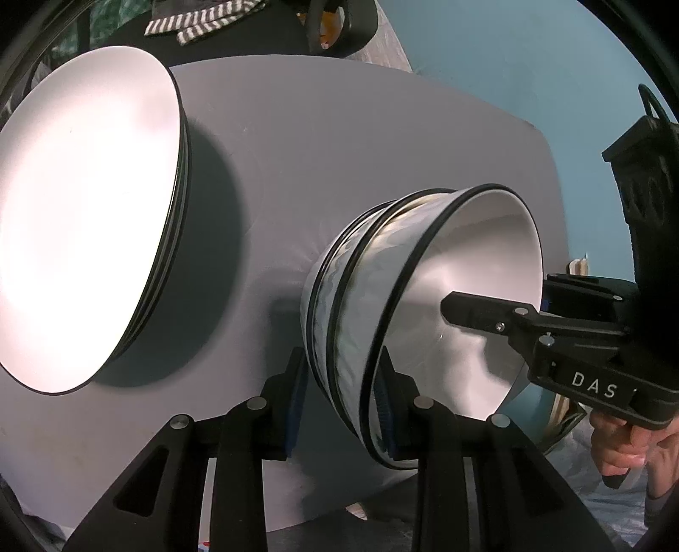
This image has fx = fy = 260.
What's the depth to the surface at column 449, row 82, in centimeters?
Depth: 40.3cm.
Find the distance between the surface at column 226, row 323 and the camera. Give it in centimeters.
It's 13.5cm away.
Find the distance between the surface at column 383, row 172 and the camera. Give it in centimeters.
Close to 16.7cm.
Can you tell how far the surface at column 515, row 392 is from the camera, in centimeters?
It's roughly 27.5cm from the lens.
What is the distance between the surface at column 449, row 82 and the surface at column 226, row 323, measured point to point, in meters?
0.624m or so.
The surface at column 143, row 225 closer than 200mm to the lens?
Yes.
